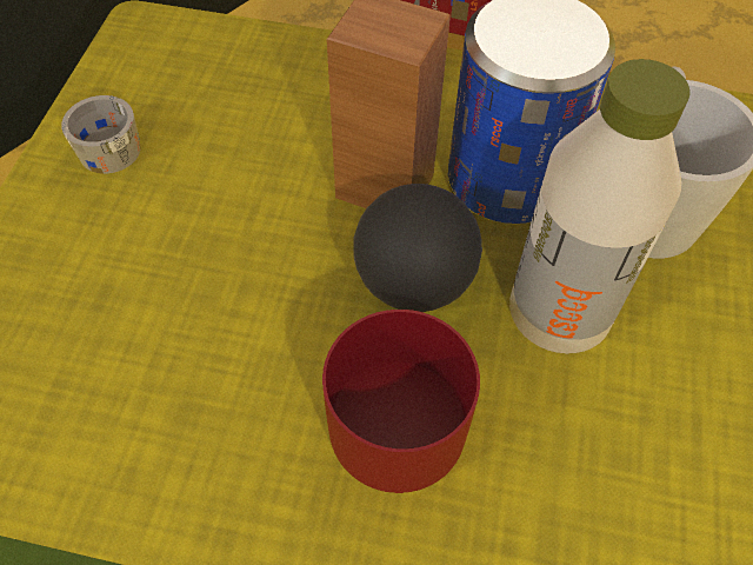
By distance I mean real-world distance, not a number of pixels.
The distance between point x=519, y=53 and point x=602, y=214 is 10 centimetres.
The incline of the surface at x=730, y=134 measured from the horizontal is 87 deg.
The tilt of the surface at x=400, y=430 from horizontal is 0 deg.
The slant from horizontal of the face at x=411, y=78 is 90 deg.
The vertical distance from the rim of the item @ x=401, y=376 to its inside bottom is 5 centimetres.
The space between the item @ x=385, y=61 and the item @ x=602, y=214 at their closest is 7 centimetres.
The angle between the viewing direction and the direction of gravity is 33 deg.
